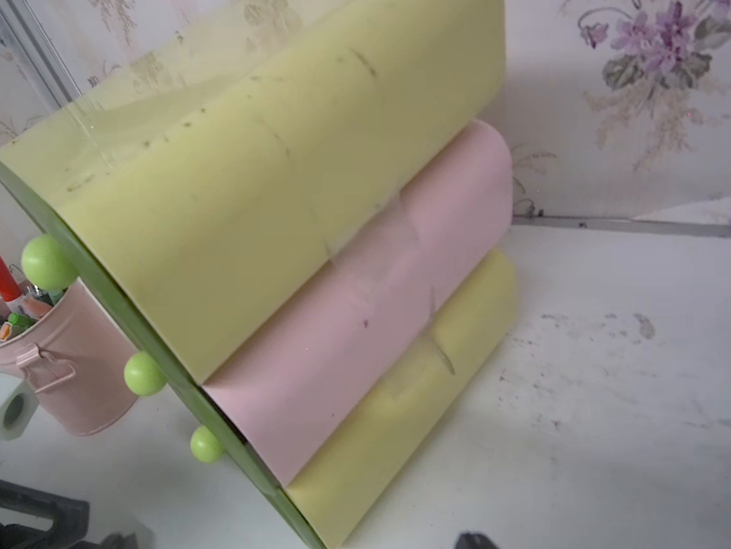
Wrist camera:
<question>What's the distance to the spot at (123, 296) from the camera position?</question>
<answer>0.112 metres</answer>
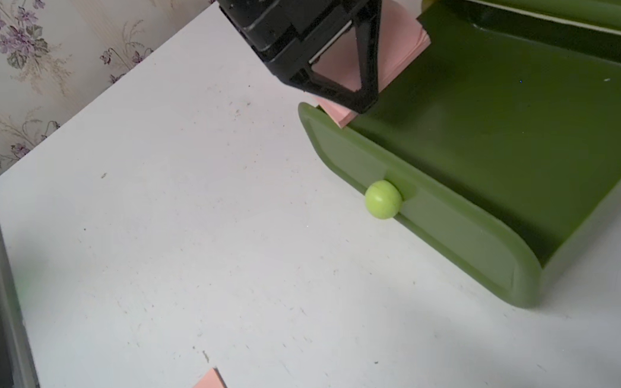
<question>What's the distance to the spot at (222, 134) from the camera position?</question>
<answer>0.436 metres</answer>
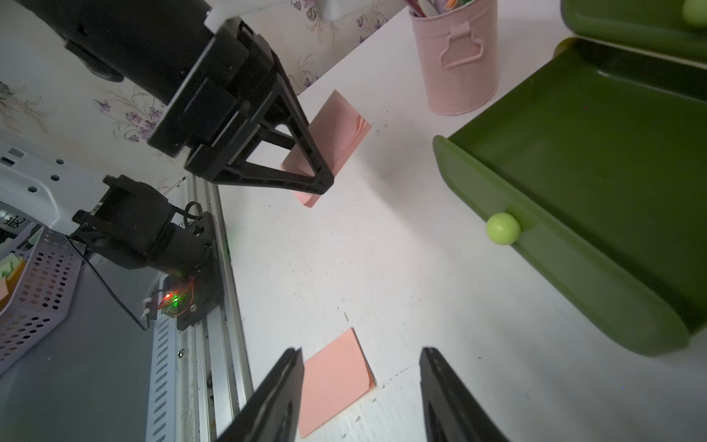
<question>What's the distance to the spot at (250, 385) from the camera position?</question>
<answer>0.258 metres</answer>
